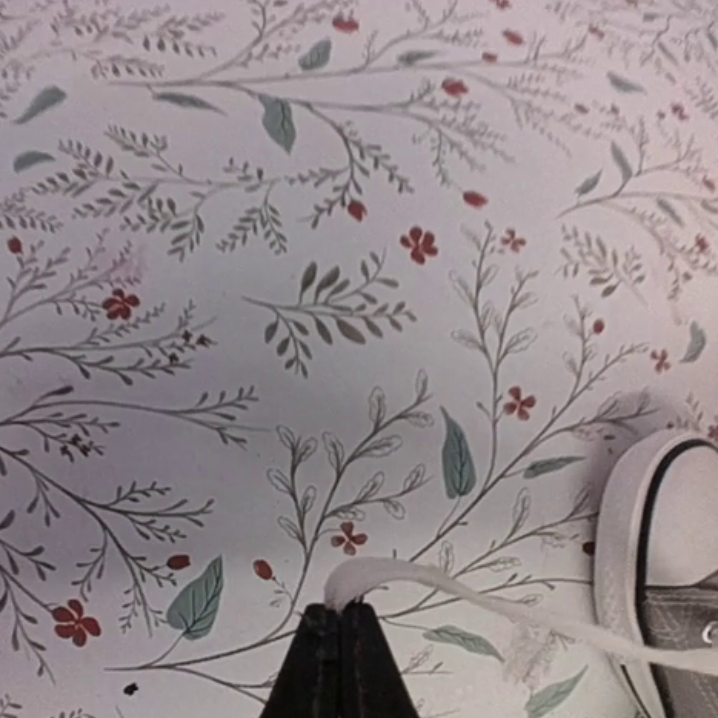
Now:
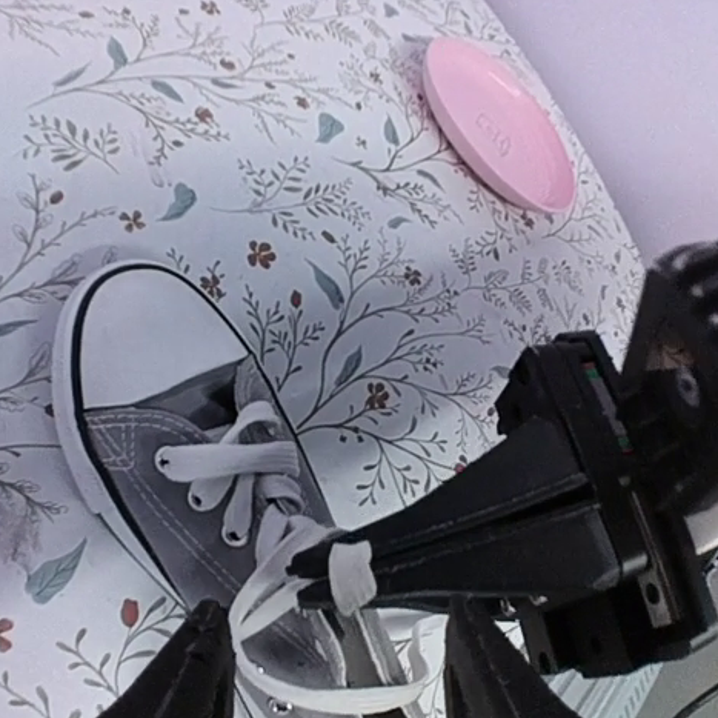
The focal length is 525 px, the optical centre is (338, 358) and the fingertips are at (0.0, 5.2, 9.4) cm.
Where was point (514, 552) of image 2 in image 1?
out of view
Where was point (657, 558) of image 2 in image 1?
out of view
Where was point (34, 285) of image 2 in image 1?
[583, 420]
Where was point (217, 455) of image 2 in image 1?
out of view
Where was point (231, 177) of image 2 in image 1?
out of view
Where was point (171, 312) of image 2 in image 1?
out of view
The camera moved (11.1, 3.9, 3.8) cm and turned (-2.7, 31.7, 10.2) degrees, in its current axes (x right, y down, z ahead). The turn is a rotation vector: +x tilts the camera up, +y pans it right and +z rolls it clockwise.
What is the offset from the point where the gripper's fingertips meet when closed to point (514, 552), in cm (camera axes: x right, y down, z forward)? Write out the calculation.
Match in image 1: out of view, so can't triangulate
Estimated depth ≈ 11.6 cm
Right of the camera ≈ 4.2 cm
Down from the camera ≈ 4.7 cm
Offset = (right, down, depth) - fingertips = (4.2, 4.7, 11.6) - (0.0, 5.2, 9.4) = (4.2, -0.5, 2.2) cm
If I closed now, would that point be between the fingertips? no
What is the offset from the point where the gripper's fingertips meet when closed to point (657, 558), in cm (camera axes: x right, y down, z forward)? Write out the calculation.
Match in image 1: out of view, so can't triangulate
Estimated depth ≈ 11.0 cm
Right of the camera ≈ 8.1 cm
Down from the camera ≈ 5.1 cm
Offset = (right, down, depth) - fingertips = (8.1, 5.1, 11.0) - (0.0, 5.2, 9.4) = (8.1, -0.1, 1.6) cm
If I closed now, would that point be between the fingertips? no
